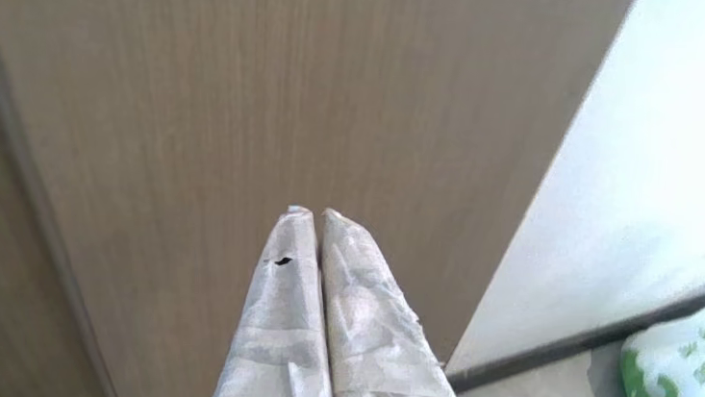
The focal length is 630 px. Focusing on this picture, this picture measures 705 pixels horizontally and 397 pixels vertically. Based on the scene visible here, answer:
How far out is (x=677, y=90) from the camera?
57.8 cm

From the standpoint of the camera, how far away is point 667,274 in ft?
2.946

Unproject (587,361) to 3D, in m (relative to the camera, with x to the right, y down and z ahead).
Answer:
(0.340, 0.242, 0.954)

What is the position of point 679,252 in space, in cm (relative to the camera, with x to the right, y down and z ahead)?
(40.8, 7.2, 85.3)

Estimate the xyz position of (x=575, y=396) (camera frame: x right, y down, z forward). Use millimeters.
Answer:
(312, 282, 911)

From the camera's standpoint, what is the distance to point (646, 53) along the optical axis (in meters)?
0.522

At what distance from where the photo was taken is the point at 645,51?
0.520 m

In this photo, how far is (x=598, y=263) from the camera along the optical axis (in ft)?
2.551

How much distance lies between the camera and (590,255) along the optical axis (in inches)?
29.50

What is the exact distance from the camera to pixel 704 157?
68.9 centimetres

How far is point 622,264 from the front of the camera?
0.812m

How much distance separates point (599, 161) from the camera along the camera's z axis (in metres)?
0.610
